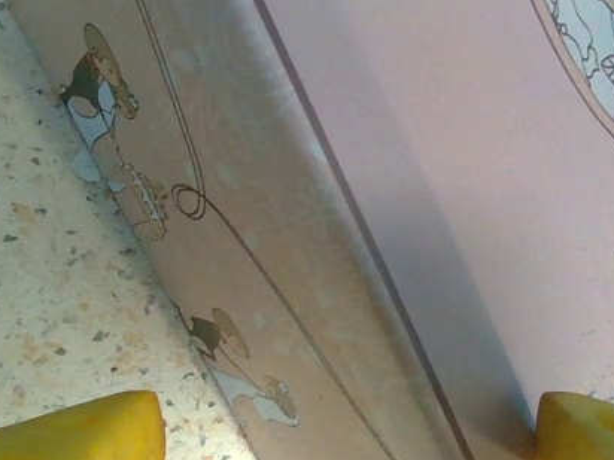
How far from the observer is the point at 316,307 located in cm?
8.8

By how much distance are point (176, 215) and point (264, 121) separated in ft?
0.150

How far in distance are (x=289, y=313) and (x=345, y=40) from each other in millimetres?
44

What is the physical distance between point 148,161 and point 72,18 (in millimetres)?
28

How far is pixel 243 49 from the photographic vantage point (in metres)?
0.070

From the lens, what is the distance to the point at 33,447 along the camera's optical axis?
7.4cm

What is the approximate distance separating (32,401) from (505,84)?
0.386 ft

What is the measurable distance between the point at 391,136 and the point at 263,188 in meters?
0.019

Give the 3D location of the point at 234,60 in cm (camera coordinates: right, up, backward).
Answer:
(-0.9, 2.1, -7.2)

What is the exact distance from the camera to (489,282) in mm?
88

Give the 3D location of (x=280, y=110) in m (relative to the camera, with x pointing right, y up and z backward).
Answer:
(-0.003, 0.015, -0.071)

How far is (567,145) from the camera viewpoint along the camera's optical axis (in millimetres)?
105

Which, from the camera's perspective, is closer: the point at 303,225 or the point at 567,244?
the point at 303,225

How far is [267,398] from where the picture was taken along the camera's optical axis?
12.7 centimetres

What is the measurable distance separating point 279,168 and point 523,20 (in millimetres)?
57

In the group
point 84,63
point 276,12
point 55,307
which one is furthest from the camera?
point 55,307

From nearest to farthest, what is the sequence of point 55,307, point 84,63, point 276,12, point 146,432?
point 276,12 → point 146,432 → point 84,63 → point 55,307

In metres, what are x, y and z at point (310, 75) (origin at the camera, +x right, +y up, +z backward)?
(0.001, 0.019, -0.072)

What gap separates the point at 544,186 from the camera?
100mm

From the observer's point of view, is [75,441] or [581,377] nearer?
[75,441]

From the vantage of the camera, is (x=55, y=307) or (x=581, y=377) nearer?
(x=581, y=377)

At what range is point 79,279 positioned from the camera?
0.138 metres

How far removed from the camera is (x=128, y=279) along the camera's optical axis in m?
0.144
